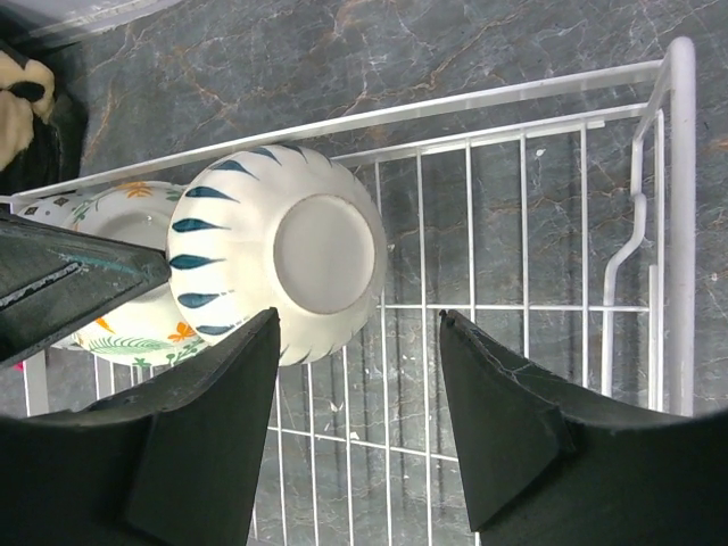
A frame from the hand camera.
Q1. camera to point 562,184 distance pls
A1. 247 mm.

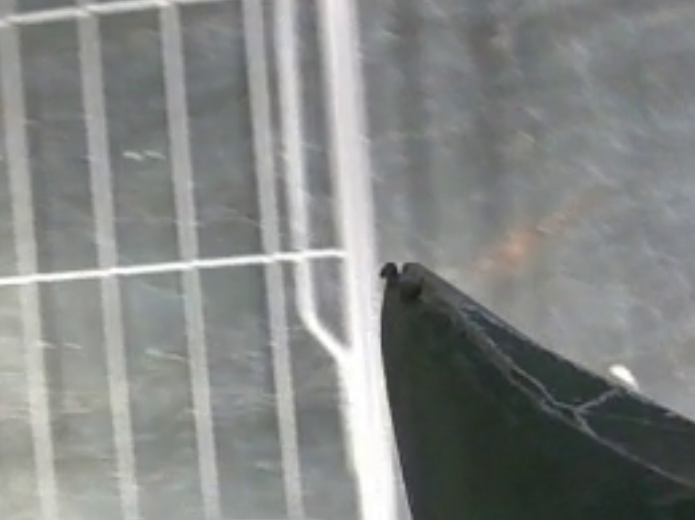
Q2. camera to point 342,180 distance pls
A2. 374 mm.

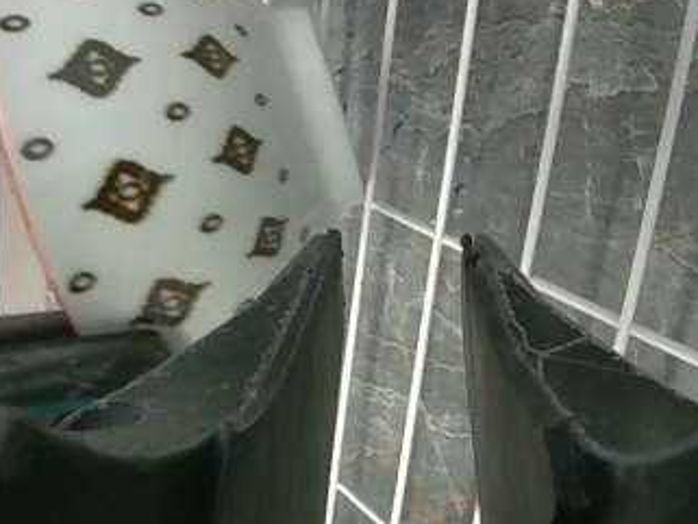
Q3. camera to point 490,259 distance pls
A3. 126 mm.

